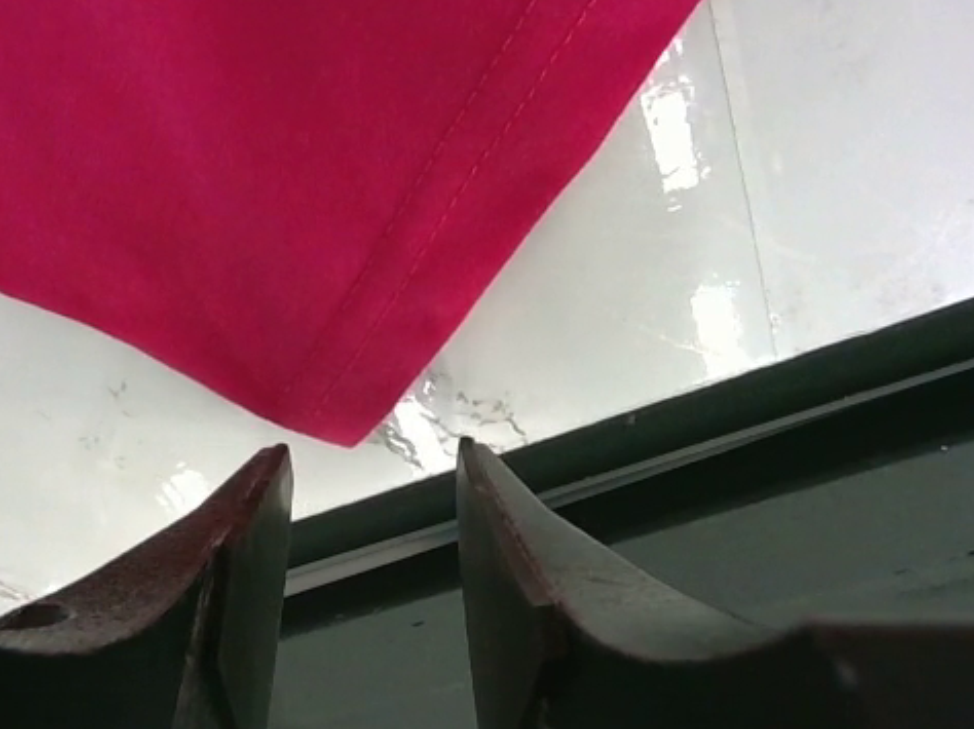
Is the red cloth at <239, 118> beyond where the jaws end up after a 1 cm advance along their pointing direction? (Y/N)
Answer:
Y
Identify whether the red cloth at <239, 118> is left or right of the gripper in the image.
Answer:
left
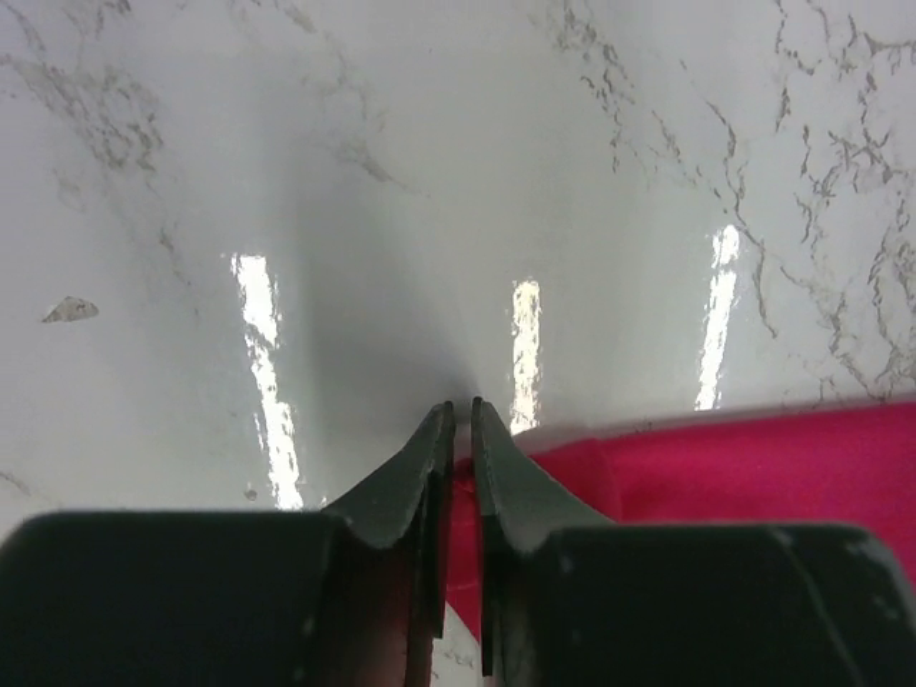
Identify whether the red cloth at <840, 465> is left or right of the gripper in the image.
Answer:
right
